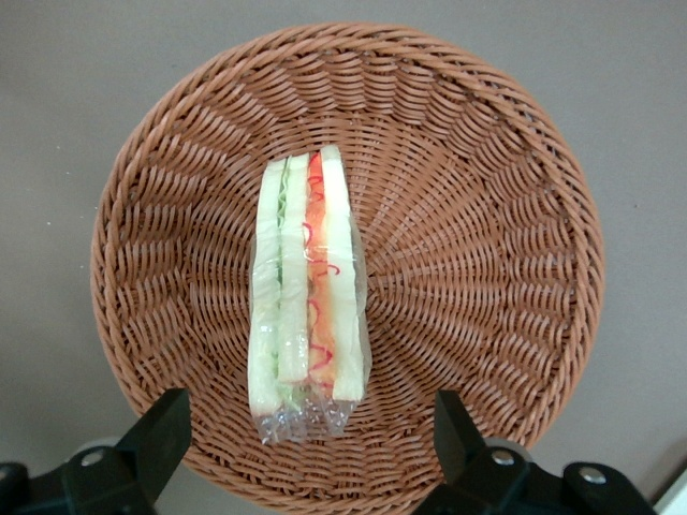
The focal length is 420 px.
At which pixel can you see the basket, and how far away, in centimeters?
(488, 268), 27.5 centimeters

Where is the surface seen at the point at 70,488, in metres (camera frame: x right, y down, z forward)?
(-0.063, 0.051, 0.094)

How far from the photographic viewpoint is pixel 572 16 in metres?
0.262

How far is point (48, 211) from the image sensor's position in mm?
288

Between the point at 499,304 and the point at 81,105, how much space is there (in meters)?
0.311

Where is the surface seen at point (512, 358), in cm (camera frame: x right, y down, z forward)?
(10.8, 6.2, 27.0)

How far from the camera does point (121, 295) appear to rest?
248 millimetres

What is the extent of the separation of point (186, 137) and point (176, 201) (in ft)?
0.141

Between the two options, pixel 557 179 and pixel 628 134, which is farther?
pixel 628 134

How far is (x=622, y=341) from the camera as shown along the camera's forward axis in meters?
0.298

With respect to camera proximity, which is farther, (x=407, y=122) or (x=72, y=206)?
(x=72, y=206)

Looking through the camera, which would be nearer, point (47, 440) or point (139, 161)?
point (139, 161)

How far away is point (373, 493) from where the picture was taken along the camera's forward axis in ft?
0.869

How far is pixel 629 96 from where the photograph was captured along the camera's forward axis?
26.9 centimetres

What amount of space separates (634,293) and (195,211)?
30.9cm

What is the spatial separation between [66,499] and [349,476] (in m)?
0.212

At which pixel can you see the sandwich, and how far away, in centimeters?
[306, 274], 19.7 centimeters

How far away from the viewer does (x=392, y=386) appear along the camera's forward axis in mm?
291

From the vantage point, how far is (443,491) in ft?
0.280
